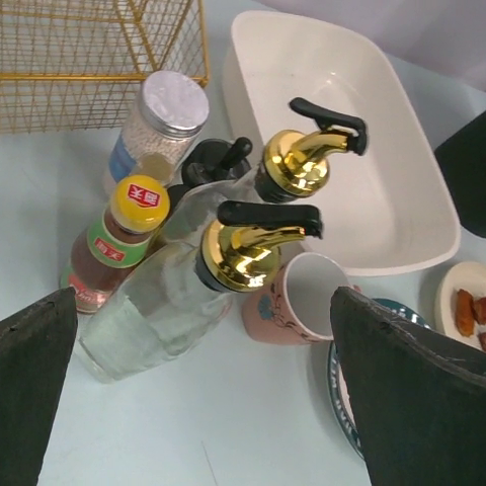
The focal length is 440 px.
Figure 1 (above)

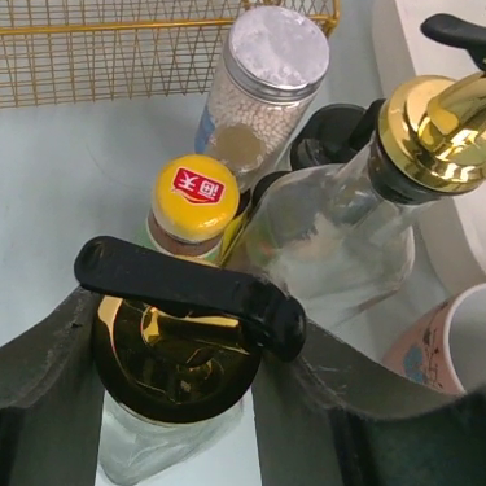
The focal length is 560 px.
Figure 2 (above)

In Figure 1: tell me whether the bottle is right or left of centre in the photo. Left.
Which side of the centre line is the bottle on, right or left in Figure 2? Right.
